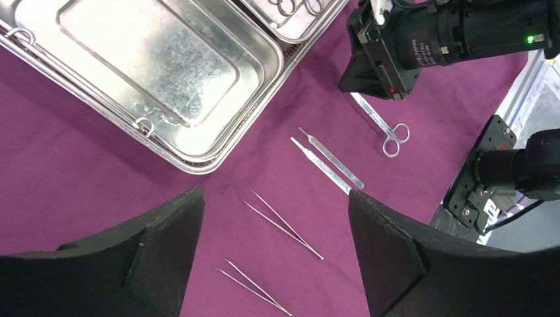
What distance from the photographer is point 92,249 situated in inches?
2.69

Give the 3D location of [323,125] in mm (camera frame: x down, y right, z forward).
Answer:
(-47, 59, 381)

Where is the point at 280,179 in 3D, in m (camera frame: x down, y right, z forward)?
(0.023, 0.001, 0.356)

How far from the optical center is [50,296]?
54 mm

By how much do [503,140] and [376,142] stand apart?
0.864ft

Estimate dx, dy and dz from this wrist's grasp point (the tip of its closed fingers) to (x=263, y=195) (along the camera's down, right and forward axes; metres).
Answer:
(0.024, -0.017, 0.198)

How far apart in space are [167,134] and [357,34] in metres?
0.22

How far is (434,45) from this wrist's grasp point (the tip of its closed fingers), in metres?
0.20

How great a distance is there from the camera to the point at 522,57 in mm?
520

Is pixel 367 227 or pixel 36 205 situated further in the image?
pixel 36 205

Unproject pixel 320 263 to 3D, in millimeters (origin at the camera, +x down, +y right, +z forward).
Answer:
(134, 53, 369)

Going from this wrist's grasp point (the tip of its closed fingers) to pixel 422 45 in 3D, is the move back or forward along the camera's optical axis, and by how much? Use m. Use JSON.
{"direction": "forward", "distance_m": 0.095}

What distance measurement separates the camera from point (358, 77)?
33.2 cm

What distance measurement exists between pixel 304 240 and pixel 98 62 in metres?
0.30

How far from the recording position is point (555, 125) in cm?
55.5

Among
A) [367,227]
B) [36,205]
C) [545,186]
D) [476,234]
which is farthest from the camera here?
[476,234]

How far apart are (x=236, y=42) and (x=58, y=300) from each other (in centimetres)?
33.0

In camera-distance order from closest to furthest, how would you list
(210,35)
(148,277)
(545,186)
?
(148,277), (210,35), (545,186)

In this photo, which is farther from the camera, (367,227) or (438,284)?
(367,227)

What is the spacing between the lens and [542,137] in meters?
0.38

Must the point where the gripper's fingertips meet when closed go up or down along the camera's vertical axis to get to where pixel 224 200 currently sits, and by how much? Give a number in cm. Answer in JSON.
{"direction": "down", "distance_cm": 2.9}

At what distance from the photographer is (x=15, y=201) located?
266 millimetres

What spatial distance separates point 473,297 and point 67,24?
0.38m

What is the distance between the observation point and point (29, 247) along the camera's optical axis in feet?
0.88

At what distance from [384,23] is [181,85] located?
0.706ft

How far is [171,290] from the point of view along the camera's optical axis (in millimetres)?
105

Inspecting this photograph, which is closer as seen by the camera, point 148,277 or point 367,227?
point 148,277
